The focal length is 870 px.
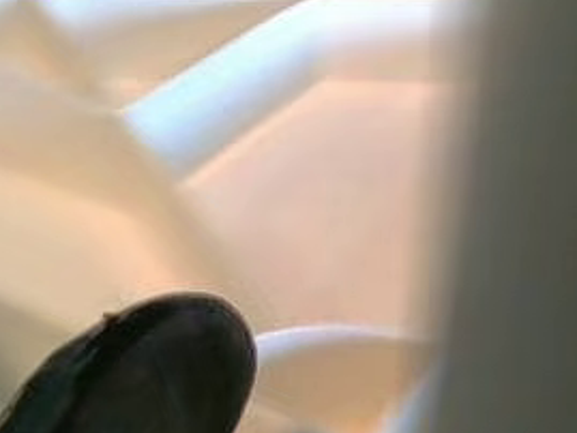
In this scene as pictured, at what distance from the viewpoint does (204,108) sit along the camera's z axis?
0.25 m

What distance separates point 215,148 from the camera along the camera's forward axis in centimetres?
24.3

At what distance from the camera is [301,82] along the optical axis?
0.917 feet

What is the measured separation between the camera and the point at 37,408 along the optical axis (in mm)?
69

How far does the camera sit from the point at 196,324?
88 millimetres

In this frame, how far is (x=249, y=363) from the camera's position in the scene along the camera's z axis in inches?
3.82
